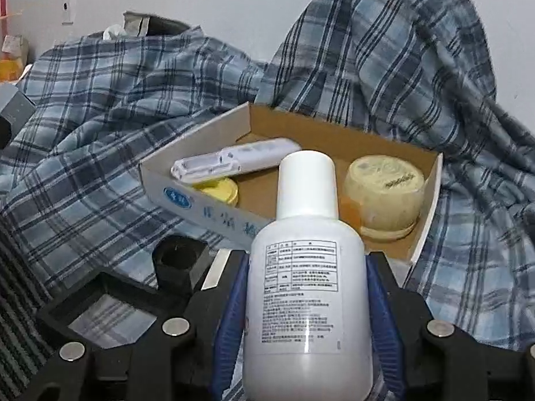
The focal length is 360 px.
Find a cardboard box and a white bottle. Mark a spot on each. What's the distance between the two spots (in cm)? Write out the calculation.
Cardboard box: at (247, 123), depth ≈ 44.1 cm
White bottle: at (309, 332), depth ≈ 8.6 cm
Difference in the image plane ≈ 12.2 cm
Depth difference = 44.1 - 8.6 = 35.5 cm
Distance = √(difference in the image plane² + depth difference²) = √(12.2² + 35.5²) = 37.5 cm
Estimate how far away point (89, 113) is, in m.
0.400
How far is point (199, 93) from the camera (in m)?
0.486
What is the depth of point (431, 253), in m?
0.284
